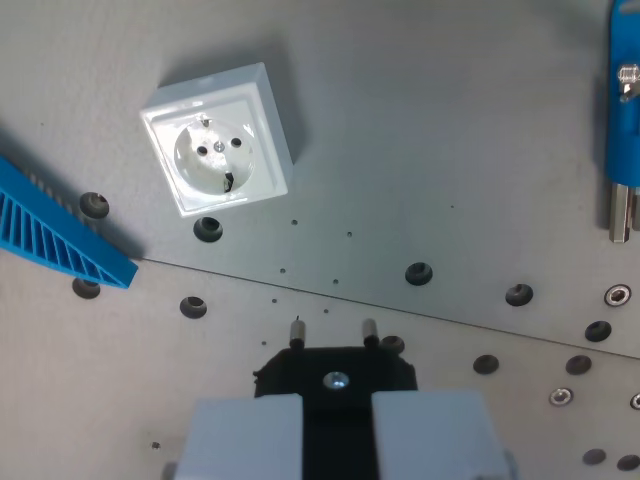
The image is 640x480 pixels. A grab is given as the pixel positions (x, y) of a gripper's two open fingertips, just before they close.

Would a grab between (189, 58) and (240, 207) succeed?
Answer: Yes

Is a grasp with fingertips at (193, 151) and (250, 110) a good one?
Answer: No

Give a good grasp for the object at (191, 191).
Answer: [[151, 153], [296, 119]]

